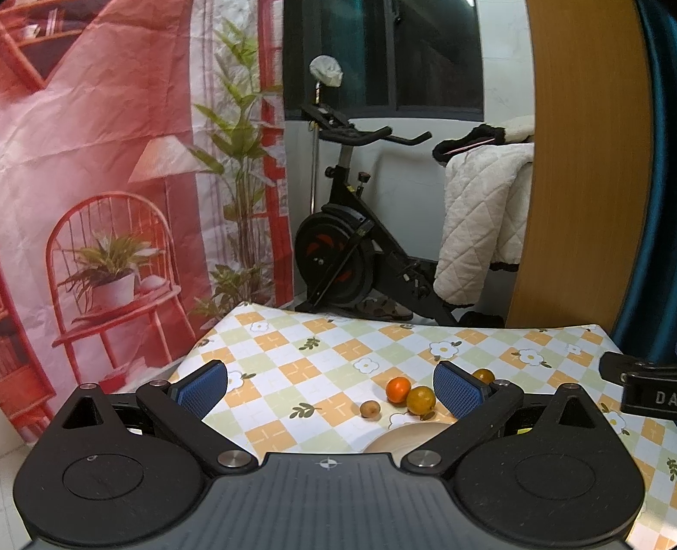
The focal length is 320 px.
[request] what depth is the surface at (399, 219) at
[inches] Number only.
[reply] 61.9
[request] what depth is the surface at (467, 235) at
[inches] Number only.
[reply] 35.5
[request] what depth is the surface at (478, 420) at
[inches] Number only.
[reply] 2.9
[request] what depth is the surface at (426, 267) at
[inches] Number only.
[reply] 48.4
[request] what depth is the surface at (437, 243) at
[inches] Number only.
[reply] 58.1
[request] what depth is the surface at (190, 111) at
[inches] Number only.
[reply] 32.1
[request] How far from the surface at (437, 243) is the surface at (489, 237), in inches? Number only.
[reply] 23.7
